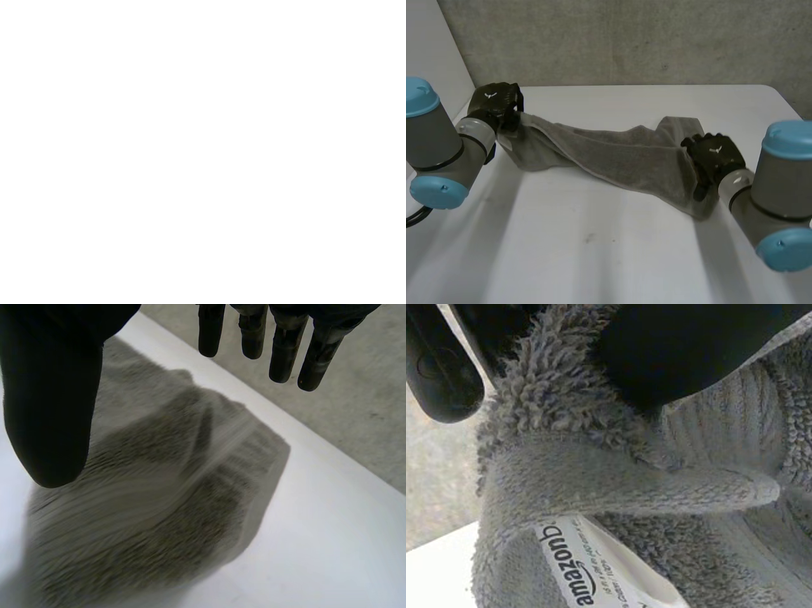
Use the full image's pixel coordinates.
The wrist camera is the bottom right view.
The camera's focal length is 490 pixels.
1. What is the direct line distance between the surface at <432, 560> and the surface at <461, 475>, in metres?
0.102 metres
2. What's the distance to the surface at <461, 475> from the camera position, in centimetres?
58.9 centimetres
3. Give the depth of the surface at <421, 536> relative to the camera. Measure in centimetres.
59.3 centimetres
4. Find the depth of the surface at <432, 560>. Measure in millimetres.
556 millimetres
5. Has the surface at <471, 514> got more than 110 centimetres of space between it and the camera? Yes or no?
no
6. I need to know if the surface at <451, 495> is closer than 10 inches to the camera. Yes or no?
no
